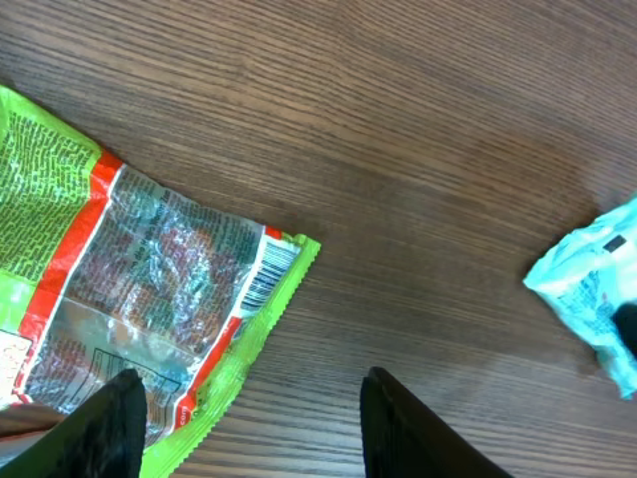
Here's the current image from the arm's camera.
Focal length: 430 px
The barcode at pixel (279,251) stays put; if you carried the green packet at pixel (37,274) there, would you move it right or left across the image?
1: left
2: right
2
Moving forward 50 mm, would the gripper's fingertips stop short of the green packet at pixel (37,274)?
1: No
2: Yes
2
